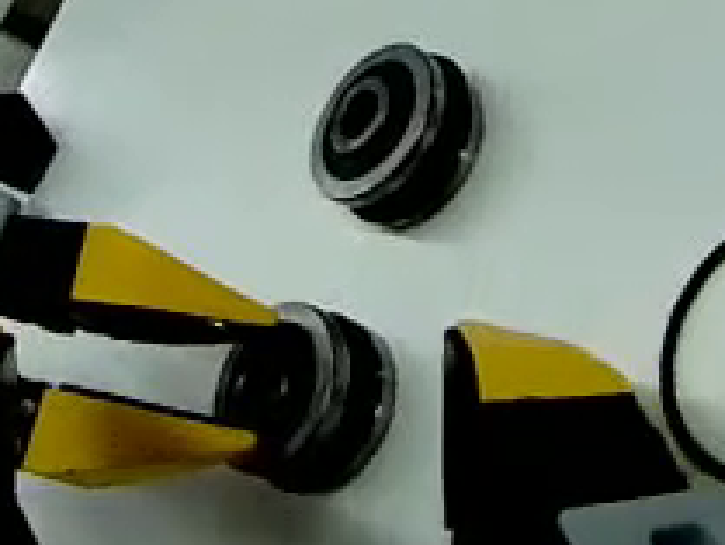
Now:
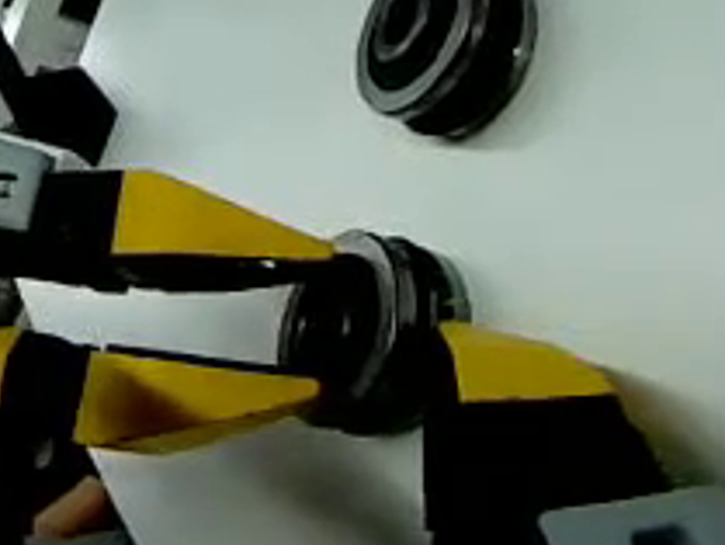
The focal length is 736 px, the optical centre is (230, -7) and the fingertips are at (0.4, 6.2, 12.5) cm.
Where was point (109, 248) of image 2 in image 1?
[68, 293]
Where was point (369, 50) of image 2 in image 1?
[325, 139]
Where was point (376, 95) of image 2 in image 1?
[327, 181]
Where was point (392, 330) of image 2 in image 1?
[326, 396]
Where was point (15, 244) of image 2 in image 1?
out of view
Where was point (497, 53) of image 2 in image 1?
[445, 156]
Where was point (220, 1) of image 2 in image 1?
[174, 57]
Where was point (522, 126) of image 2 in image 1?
[460, 223]
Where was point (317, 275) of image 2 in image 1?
[257, 339]
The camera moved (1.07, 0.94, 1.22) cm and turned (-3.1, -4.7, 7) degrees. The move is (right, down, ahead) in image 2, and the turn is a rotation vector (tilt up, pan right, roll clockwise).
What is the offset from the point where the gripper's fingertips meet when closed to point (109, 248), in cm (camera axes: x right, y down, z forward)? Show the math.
In image 1: (68, 293)
Lens distortion: large, but it has little effect on this depth
Corrected for the turn = (68, 293) rotated by (3.1, 4.7, -7) degrees = (167, 257)
Parallax in x = 167 - 109 = 58 px
Pixels from centre = 167 - 230 = -63 px
Depth = (focal length * move right - pixels from centre * move ahead) / parallax = (736 * 1.07 - (-63) * 1.22) / 58 = (787.52 - (-76.86)) / 58 = 864.38 / 58 = 14.9 cm
Right of the camera ~ -2.6 cm
Down from the camera ~ 5.4 cm
From the fingertips = (right, down, depth) - fingertips = (-2.6, 5.4, 14.9) - (0.4, 6.2, 12.5) = (-3.0, -0.8, 2.4) cm
If I closed now, would that point be between the fingertips? no
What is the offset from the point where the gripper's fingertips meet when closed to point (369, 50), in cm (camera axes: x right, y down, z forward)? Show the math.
In image 1: (325, 139)
Lens distortion: small
Corrected for the turn = (325, 139) rotated by (3.1, 4.7, -7) degrees = (401, 84)
Parallax in y = 84 - 50 = 34 px
Pixels from centre = 84 - (-7) = 91 px
Depth = (focal length * move down - pixels from centre * move ahead) / parallax = (736 * 0.94 - 91 * 1.22) / 34 = (691.84 - 111.02) / 34 = 580.82 / 34 = 17.1 cm
Right of the camera = (x - centre x) * depth / focal length = (369 - 230) * 17.1 / 736 = 3.2 cm
Down from the camera = (y - centre y) * depth / focal length = (50 - (-7)) * 17.1 / 736 = 1.3 cm
From the fingertips = (right, down, depth) - fingertips = (3.2, 1.3, 17.1) - (0.4, 6.2, 12.5) = (2.8, -4.9, 4.6) cm
If I closed now, would that point be between the fingertips? no
